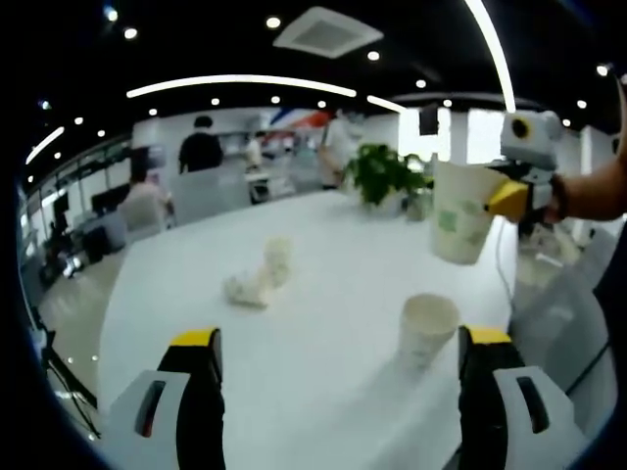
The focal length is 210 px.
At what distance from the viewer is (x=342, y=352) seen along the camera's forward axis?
27.2 centimetres

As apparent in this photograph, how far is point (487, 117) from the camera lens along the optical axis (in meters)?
3.265

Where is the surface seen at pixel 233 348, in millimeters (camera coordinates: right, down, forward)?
(-158, 168, 269)

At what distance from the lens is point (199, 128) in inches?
70.83

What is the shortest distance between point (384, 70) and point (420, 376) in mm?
4608

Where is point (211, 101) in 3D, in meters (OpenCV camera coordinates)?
(-2.841, -3.205, 3.370)

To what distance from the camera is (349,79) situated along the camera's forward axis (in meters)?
3.647

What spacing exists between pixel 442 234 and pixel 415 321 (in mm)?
104

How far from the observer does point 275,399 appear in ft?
0.644

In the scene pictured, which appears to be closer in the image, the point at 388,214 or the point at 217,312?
the point at 217,312

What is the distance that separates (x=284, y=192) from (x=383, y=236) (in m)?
2.210

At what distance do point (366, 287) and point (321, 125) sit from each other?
5908mm

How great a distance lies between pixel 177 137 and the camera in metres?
3.238

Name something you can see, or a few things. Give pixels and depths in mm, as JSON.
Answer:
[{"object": "white worktop", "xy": [323, 294], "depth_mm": 404}]

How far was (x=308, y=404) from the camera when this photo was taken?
19.4cm

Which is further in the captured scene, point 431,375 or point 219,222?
point 219,222

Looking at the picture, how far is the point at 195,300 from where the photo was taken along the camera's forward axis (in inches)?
14.37

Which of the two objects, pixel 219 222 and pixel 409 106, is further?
pixel 409 106
